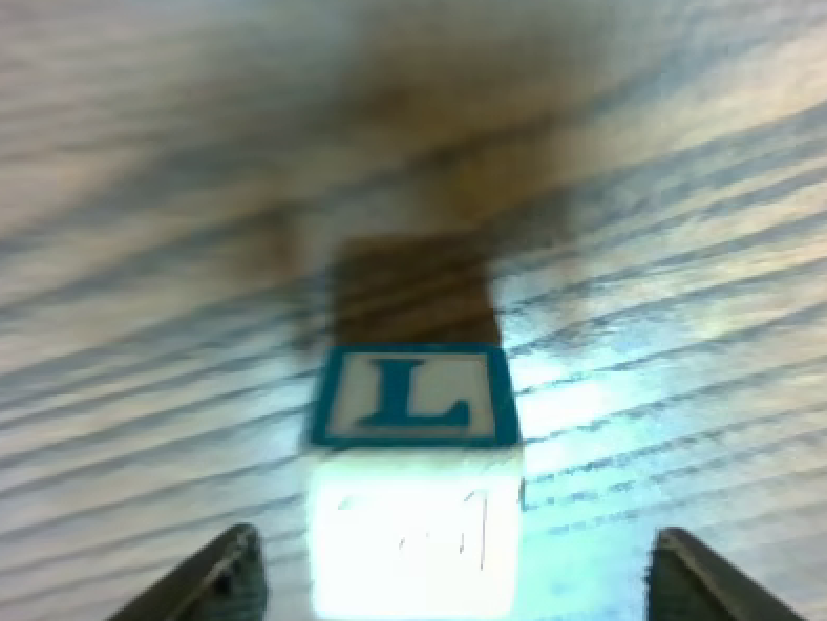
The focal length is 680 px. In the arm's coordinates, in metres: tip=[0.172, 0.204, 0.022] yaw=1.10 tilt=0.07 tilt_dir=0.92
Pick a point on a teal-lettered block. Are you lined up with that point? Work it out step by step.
Teal-lettered block: at (410, 393)
Going straight down, the gripper lands at: (451, 558)
Offset right in the picture ≈ -0.006 m
Offset up in the picture ≈ 0.018 m
Picture right, in the arm's axes = (cos(yaw), sin(yaw)) = (cos(1.10), sin(1.10)) = (0.454, 0.891)
Picture up, in the arm's axes = (-sin(yaw), cos(yaw)) = (-0.891, 0.454)
Move = offset right · picture right + offset up · picture up = -0.006 · (0.454, 0.891) + 0.018 · (-0.891, 0.454) = (-0.019, 0.003) m
New position = tip + move = (0.172, 0.204) + (-0.019, 0.003) = (0.153, 0.207) m
Distance to move = √((-0.019)² + 0.003²) = 0.019 m
Lined up (within 0.02 m)? 0.019 < 0.02, so yes
